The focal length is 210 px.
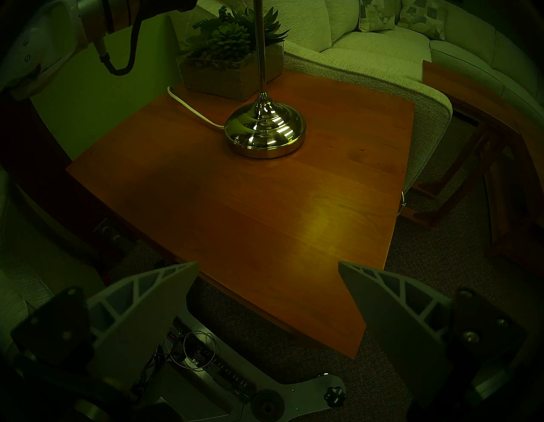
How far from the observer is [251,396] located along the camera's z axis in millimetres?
565

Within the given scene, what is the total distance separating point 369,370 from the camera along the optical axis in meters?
0.662

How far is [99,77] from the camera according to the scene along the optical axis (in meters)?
0.507

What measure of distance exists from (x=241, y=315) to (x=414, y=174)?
2.673ft

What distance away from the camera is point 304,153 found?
0.352 metres

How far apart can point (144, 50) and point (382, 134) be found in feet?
2.524

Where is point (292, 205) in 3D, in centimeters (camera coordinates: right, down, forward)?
(3.3, -0.3, 29.2)

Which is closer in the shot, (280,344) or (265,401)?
(265,401)

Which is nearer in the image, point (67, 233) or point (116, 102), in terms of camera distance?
point (116, 102)

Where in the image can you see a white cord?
(190,108)

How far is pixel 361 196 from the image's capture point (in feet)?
0.971

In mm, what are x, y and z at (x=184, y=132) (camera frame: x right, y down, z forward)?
(-173, -153, 410)

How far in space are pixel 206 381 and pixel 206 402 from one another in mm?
76

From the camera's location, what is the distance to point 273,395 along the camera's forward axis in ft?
1.849

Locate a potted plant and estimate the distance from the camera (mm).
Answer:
(235, 50), 397 mm

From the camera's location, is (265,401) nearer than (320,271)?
No

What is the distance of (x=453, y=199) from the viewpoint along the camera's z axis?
78.6 centimetres

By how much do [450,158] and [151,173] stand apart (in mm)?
1695

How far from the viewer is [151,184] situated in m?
0.333
